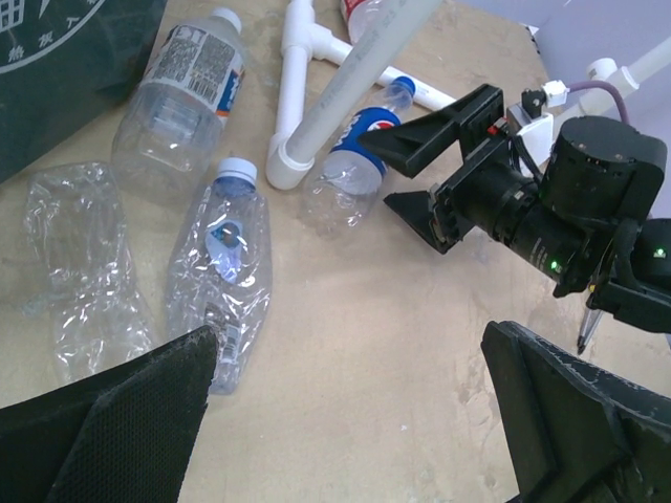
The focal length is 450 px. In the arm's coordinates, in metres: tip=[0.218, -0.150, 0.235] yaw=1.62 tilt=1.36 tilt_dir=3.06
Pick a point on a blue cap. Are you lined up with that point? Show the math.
Blue cap: pixel (403, 81)
Going straight down, the gripper lands at: (207, 417)
Gap right in the image ≈ 0.146 m
Gap up in the image ≈ 0.378 m
Image right, in the arm's axes = (cos(yaw), sin(yaw)) = (cos(1.62), sin(1.62)) = (-0.049, 0.999)
Image up, in the arm's axes = (-sin(yaw), cos(yaw)) = (-0.999, -0.049)
Move = gap right * image right + gap up * image up = 0.146 * (-0.049, 0.999) + 0.378 * (-0.999, -0.049) = (-0.385, 0.127) m
Goal = tip + move = (0.218, -0.150) + (-0.385, 0.127) = (-0.167, -0.023) m
Distance to move = sqrt((-0.385)^2 + 0.127^2) = 0.405 m
Lined up (within 0.02 m)? 0.405 >= 0.02, so no
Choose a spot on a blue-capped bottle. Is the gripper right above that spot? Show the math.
Blue-capped bottle: pixel (341, 189)
Going straight down, the gripper lands at: (207, 417)
Gap right in the image ≈ 0.069 m
Gap up in the image ≈ 0.189 m
Image right, in the arm's axes = (cos(yaw), sin(yaw)) = (cos(1.62), sin(1.62)) = (-0.049, 0.999)
Image up, in the arm's axes = (-sin(yaw), cos(yaw)) = (-0.999, -0.049)
Move = gap right * image right + gap up * image up = 0.069 * (-0.049, 0.999) + 0.189 * (-0.999, -0.049) = (-0.192, 0.060) m
Goal = tip + move = (0.218, -0.150) + (-0.192, 0.060) = (0.026, -0.090) m
Distance to move = sqrt((-0.192)^2 + 0.060^2) = 0.201 m
Lined up (within 0.02 m)? 0.201 >= 0.02, so no
